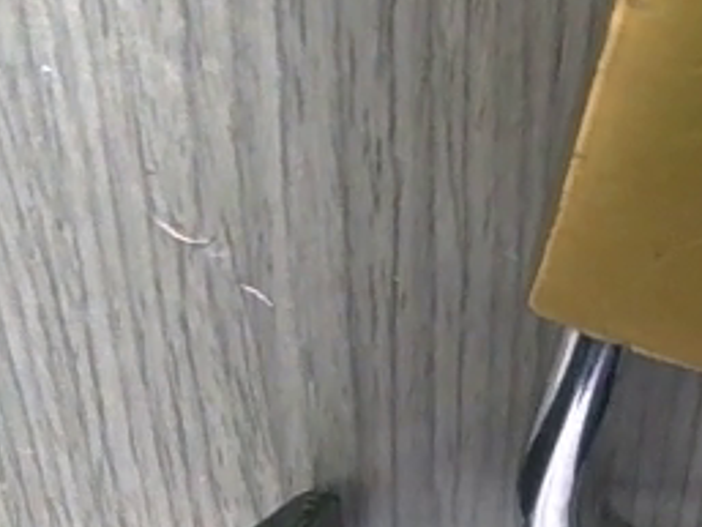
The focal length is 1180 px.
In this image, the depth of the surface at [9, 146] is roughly 13 cm.
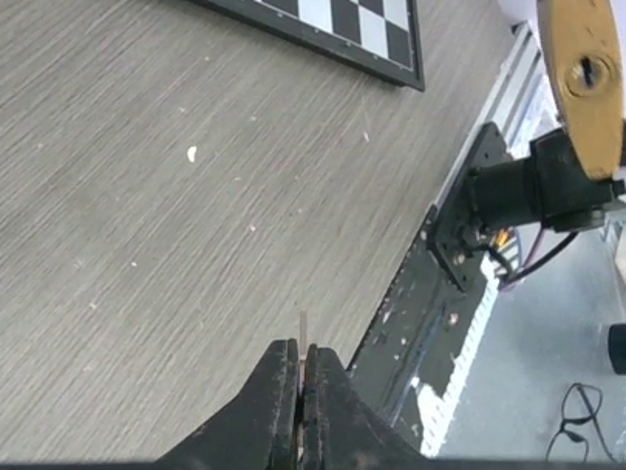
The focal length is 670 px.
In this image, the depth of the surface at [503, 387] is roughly 65 cm.
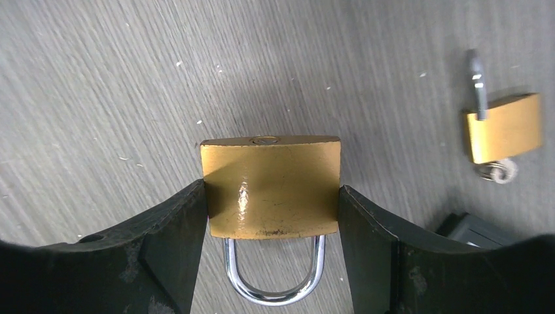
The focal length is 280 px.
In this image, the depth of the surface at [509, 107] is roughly 15 cm.
